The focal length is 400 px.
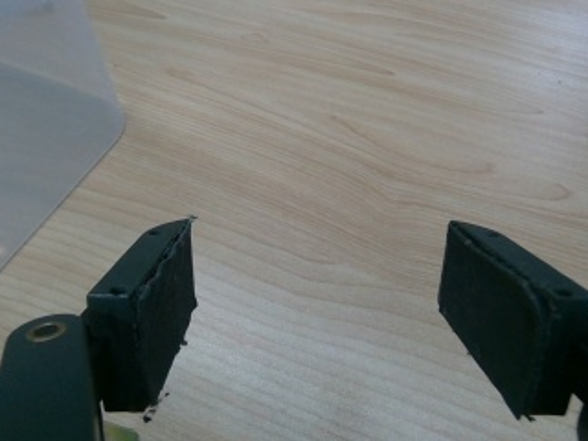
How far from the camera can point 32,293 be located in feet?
0.590

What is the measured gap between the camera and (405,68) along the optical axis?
279 millimetres

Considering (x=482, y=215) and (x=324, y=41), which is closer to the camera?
(x=482, y=215)

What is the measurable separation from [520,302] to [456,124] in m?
0.204

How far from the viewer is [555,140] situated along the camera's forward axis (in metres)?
0.249

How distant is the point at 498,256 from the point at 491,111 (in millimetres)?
212

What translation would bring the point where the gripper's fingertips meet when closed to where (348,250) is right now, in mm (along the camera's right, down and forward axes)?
(21, 9, 88)

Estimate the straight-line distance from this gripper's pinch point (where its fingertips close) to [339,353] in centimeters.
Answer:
8.0

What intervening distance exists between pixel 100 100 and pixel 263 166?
0.310ft

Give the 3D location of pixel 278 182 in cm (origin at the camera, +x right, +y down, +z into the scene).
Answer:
(-0.9, -2.1, 22.1)

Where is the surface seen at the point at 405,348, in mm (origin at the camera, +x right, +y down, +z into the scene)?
(48, 56, 176)

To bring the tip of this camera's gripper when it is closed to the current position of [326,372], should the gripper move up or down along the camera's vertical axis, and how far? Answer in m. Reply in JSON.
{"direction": "down", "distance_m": 0.057}

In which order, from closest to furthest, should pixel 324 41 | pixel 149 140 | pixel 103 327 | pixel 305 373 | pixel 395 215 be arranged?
pixel 103 327 < pixel 305 373 < pixel 395 215 < pixel 149 140 < pixel 324 41

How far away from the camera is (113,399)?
0.069 meters

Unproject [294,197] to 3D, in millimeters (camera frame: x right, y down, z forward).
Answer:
(0, -12, 216)

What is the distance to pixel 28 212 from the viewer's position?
0.189 metres

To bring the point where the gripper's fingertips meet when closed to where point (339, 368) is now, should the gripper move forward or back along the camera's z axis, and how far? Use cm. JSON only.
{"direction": "forward", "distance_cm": 5.7}

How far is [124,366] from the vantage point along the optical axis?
0.068 metres

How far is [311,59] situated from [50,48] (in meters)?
0.167

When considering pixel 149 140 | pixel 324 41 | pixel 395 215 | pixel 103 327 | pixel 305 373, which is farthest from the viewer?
pixel 324 41

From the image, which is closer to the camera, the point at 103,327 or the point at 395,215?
the point at 103,327

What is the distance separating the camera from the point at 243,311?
0.592 feet

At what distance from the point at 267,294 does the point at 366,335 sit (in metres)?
0.048

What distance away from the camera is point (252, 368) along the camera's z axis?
16.7 centimetres

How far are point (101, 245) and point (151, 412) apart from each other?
0.084 metres

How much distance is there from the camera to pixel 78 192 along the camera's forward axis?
212 millimetres

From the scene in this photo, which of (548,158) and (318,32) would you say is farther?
(318,32)
